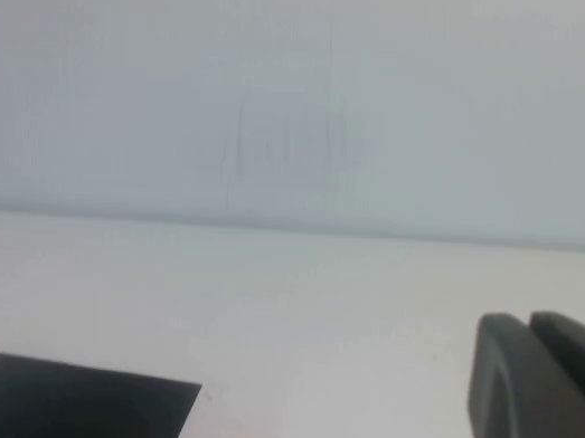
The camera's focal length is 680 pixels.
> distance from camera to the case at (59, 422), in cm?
45.3 centimeters.
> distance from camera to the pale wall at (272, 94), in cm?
72.5 centimeters.
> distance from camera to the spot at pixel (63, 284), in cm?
70.1 centimeters.
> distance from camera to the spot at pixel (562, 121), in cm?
71.1 centimeters.
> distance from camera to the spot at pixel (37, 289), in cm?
69.0 centimeters.
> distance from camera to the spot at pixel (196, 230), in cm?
82.6 centimeters.
